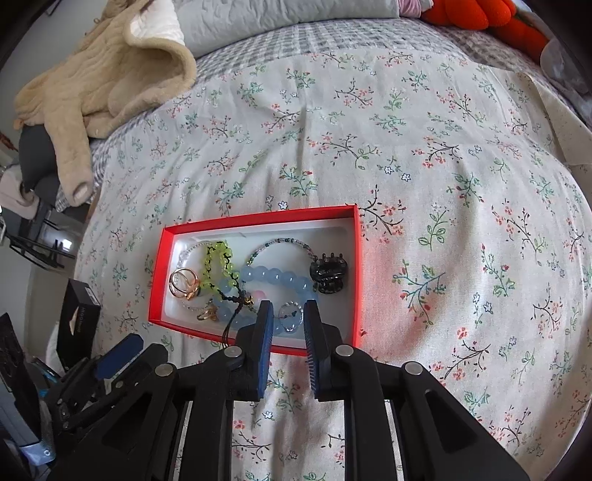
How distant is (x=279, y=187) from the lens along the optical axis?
0.231m

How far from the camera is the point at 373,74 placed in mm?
240

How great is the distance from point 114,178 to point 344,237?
2.003 feet

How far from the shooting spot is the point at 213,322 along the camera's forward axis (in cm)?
16.7

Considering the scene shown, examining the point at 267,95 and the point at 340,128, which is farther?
the point at 267,95

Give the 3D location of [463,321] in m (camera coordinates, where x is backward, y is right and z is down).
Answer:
(-0.136, 0.138, 0.057)

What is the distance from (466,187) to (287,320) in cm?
20.2

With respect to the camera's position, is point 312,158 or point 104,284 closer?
point 312,158

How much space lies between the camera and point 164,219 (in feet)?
0.920

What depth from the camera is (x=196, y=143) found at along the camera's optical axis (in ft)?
1.135

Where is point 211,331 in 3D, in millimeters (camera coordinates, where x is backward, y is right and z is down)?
(-161, -61, 63)

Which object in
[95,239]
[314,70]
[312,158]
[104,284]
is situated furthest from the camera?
[95,239]

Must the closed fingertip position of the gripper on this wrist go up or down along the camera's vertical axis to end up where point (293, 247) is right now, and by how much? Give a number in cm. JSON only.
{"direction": "up", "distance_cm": 3.8}

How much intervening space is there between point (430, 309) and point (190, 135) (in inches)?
17.52

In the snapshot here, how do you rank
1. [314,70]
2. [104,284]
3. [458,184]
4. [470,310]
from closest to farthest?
[470,310]
[458,184]
[314,70]
[104,284]

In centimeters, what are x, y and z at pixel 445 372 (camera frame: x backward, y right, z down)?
(-13.0, 12.4, 9.7)

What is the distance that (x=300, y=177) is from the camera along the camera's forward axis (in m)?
0.225

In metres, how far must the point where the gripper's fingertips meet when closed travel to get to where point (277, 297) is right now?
0.032

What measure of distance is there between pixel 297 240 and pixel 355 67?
288 millimetres

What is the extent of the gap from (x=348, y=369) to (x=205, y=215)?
23.6 cm

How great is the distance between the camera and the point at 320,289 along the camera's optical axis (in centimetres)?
14.5

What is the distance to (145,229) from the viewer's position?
288mm

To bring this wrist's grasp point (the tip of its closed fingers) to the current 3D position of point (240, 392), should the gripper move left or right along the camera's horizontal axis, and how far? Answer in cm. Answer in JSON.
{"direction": "left", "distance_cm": 1.7}

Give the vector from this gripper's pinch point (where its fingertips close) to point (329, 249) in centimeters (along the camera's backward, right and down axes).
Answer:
(-2.3, 2.6, -3.7)

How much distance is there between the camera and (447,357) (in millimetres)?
133

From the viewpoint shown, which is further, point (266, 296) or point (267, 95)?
point (267, 95)

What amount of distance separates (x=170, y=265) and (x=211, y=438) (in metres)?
0.194
